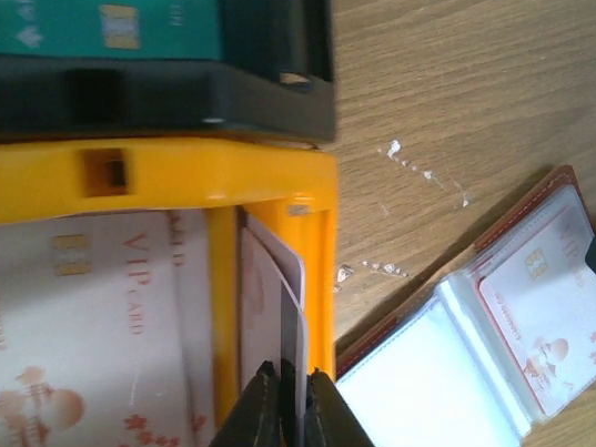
In camera coordinates, the yellow bin seen at (155, 174) has a depth of 7 cm.
The pale pink-white credit card seen at (280, 296) lies at roughly 9 cm from the camera.
By my estimate, the spot at pixel (594, 368) is 20 cm from the camera.
Relative to the camera, the reddish-brown card holder seen at (466, 363) is deeper than the spot at pixel (123, 329) by 5 cm.
The estimated distance from the pale pink-white credit card seen at (280, 296) to the yellow bin seen at (155, 174) is 4 cm.
The Euclidean distance from the spot at pixel (170, 344) to the reddish-brown card holder seen at (466, 363) measures 12 cm.
The camera is separated from the spot at pixel (487, 295) by 17 cm.
